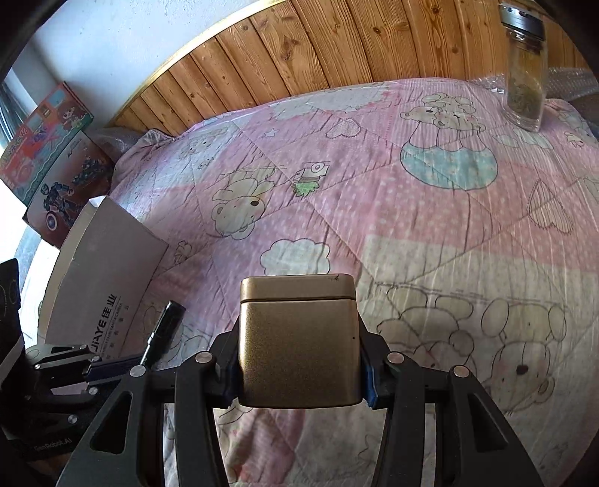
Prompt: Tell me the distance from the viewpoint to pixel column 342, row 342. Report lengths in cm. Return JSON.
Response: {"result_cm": 7.8}

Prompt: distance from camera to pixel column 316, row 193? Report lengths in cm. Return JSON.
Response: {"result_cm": 23.2}

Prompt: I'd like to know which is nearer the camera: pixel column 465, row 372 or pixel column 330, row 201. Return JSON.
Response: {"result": "pixel column 465, row 372"}

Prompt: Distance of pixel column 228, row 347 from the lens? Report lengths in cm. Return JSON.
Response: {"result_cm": 8.4}

